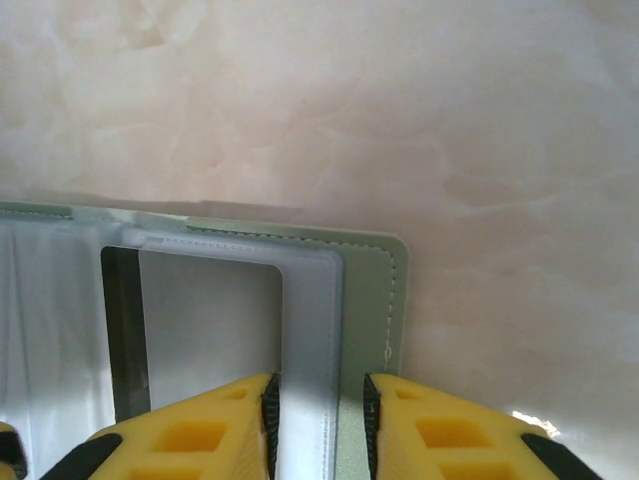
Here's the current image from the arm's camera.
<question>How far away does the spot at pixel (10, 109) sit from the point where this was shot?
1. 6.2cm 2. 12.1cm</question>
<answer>2. 12.1cm</answer>
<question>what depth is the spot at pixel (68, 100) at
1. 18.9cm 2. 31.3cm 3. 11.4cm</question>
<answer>3. 11.4cm</answer>
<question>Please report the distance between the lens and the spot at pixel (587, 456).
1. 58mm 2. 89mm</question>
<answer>2. 89mm</answer>
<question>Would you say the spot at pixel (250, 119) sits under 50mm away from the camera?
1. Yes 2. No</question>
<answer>2. No</answer>
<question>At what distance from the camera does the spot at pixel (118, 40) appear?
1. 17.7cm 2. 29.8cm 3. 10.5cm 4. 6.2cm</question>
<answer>3. 10.5cm</answer>
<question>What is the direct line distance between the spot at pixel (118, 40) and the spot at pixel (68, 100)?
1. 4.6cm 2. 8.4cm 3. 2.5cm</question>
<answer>3. 2.5cm</answer>
